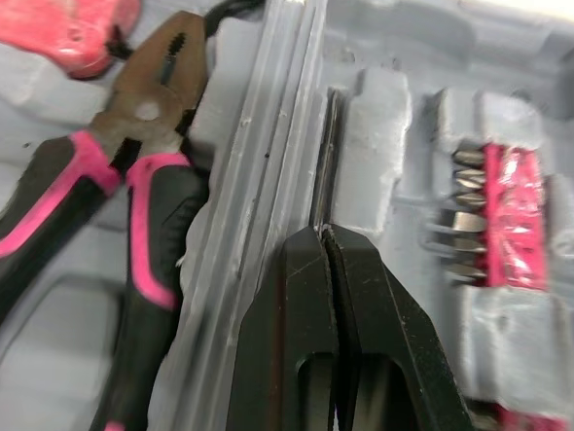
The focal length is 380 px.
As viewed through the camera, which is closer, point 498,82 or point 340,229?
point 340,229

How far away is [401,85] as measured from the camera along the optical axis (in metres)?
0.13

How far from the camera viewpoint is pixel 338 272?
2.96 inches

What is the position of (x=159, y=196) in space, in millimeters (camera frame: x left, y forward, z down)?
(35, 103, -5)

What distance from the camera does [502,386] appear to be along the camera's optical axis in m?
0.10

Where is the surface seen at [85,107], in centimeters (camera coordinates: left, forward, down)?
(6.3, 11.9, -3.4)

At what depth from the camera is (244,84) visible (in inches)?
4.93

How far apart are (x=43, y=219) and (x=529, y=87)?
172mm

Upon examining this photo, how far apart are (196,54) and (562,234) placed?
131 millimetres

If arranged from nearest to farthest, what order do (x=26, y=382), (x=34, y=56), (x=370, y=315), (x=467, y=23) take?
(x=370, y=315) < (x=26, y=382) < (x=34, y=56) < (x=467, y=23)

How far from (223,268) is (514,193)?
90mm

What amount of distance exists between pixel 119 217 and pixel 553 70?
169mm

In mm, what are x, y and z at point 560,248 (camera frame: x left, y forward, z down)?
(-84, 116, 10)

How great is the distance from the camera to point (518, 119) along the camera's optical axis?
5.01 inches

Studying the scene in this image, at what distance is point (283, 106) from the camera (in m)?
0.12

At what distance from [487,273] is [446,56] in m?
0.09

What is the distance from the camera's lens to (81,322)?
0.10 meters

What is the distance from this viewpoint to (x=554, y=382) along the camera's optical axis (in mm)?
97

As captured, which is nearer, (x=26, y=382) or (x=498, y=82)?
(x=26, y=382)

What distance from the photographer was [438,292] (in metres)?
0.11

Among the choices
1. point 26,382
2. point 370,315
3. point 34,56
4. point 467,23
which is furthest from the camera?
point 467,23

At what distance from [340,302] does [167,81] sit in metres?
0.09
